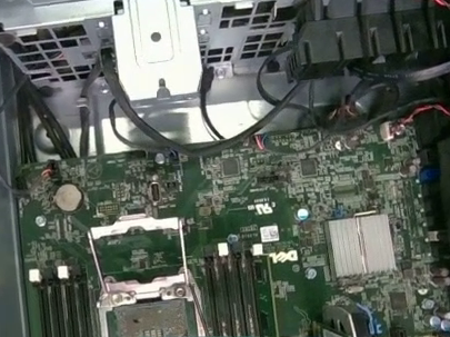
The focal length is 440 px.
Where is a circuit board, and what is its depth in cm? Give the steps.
Pixel: (257, 209)
Edge pixels: (27, 290), (442, 279)
Apparent span = √((442 − 27)² + (290 − 279)²) = 415 px
Physical span ≈ 30.4 cm
Distance from the camera = focal length × physical span / apparent span = 440 × 30.4 / 415 = 32.2 cm
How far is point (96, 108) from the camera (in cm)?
35.1
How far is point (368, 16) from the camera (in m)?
0.26
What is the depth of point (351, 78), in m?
0.32
